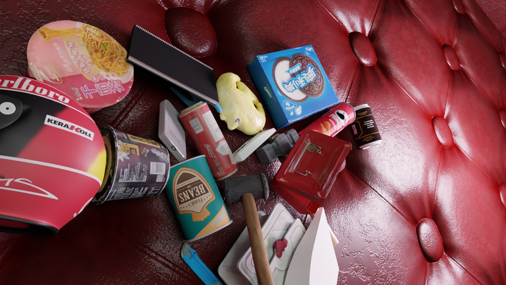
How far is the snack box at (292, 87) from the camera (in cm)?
102.3
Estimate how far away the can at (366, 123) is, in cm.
113.2
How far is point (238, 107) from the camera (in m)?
0.854
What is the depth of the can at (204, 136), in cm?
78.8
